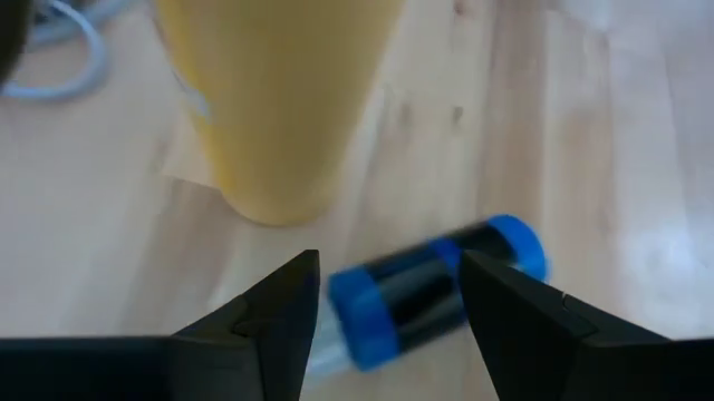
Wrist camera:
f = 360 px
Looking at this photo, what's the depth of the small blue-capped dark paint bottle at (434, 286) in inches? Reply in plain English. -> Roughly 4.6 inches.
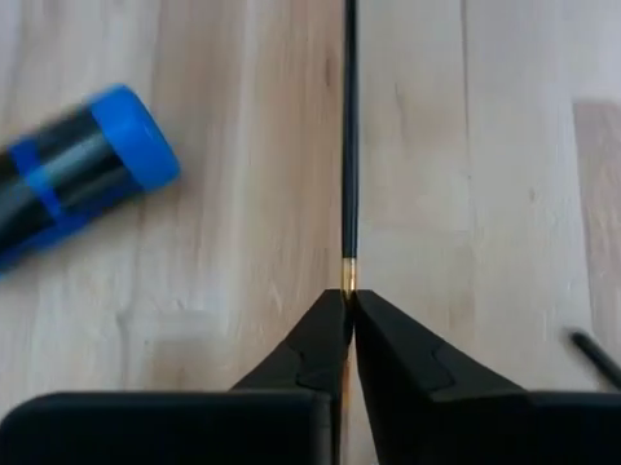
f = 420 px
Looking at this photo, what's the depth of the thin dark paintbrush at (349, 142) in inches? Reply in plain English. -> Roughly 6.2 inches.
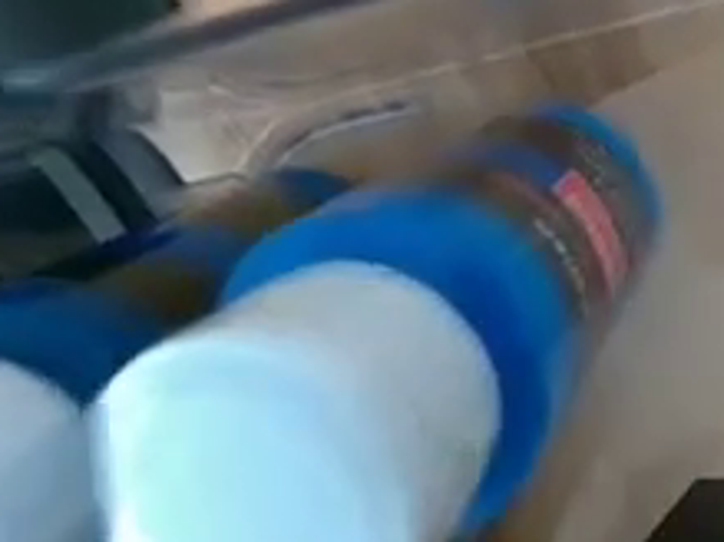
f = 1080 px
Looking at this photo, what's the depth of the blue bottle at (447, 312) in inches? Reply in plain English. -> Roughly 3.7 inches.
